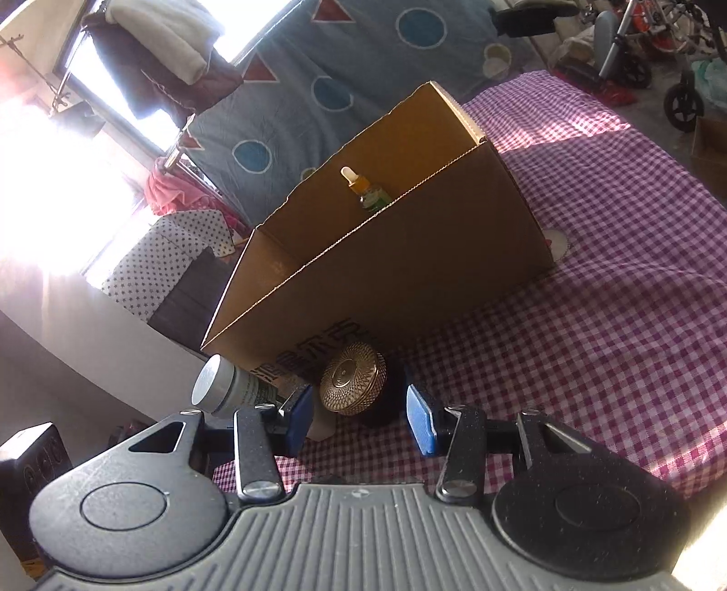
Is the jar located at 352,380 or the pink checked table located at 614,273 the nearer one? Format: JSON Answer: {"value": "pink checked table"}
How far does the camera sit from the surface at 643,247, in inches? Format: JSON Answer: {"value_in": 6.2}
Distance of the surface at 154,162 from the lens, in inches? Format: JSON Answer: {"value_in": 68.3}
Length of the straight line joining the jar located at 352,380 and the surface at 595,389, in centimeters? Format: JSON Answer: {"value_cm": 15.1}
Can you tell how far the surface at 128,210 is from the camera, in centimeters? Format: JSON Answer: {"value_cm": 167.0}
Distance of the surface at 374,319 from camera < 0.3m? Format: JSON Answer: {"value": true}
